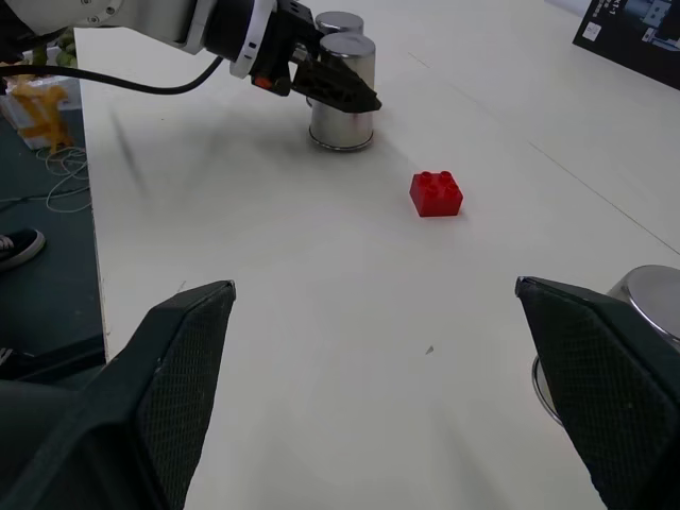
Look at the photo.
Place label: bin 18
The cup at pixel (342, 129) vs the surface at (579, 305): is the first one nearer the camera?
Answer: no
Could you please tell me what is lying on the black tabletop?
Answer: The tabletop is actually white.
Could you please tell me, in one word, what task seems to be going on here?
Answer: Grasping
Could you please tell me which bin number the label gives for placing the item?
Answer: Bin 18
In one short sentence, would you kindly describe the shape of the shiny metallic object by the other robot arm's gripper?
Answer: It is shaped like an upright cylinder.
